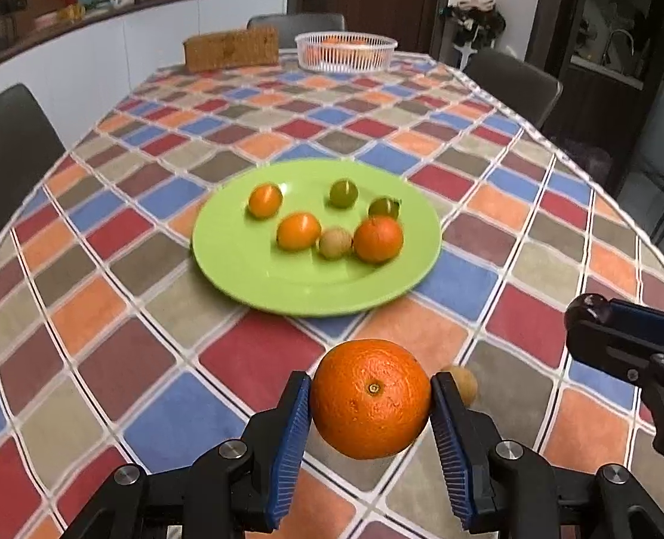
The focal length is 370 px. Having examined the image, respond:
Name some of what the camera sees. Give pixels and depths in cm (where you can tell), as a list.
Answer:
- tan round fruit [463, 383]
- green plate [255, 277]: 27.8 cm
- brown box [231, 47]: 80.4 cm

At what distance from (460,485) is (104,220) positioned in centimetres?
42.0

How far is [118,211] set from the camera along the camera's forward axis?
36.8cm

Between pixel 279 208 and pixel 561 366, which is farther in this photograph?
pixel 279 208

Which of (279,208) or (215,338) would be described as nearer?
(215,338)

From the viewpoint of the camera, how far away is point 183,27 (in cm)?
150.0

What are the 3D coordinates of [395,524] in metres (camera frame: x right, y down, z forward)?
(0.031, 0.137, 0.161)

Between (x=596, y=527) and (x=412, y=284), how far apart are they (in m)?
0.221

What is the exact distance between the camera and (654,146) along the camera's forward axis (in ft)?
3.078

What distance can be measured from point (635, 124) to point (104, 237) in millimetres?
1658

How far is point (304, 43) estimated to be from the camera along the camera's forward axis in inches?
29.85

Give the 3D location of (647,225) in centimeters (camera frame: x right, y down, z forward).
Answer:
(123.5, -20.0, 104.9)

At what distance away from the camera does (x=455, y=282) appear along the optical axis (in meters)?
0.293

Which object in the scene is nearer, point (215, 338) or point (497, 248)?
point (215, 338)

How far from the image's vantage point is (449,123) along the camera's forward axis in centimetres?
57.2

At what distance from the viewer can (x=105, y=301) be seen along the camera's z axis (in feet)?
0.894

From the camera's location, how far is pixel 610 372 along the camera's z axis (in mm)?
111

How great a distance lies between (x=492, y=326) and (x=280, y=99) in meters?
0.555
